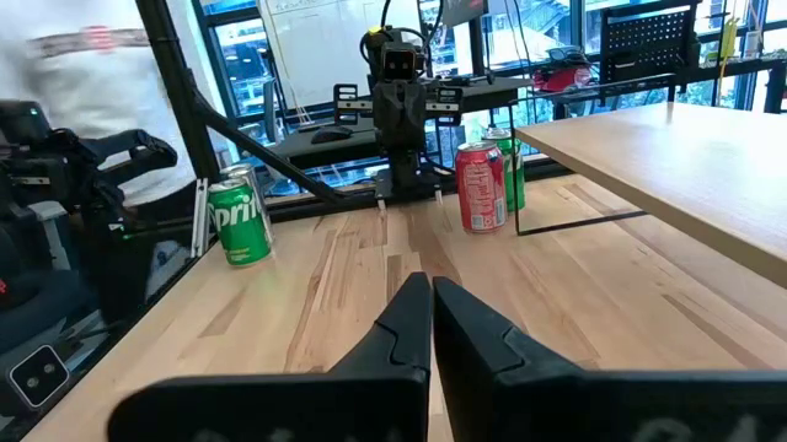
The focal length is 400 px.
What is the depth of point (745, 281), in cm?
37.7
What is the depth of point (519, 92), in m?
1.16
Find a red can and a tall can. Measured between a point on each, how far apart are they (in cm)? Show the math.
Red can: at (480, 157), depth: about 53.0 cm
Tall can: at (239, 171), depth: about 61.0 cm
Gap in the image plane: about 35.4 cm
Depth gap = 61.0 - 53.0 = 8.0 cm
Distance = sqrt(gap in the image plane^2 + depth gap^2) = sqrt(35.4^2 + 8.0^2) = 36.3 cm
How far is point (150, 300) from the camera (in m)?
0.55
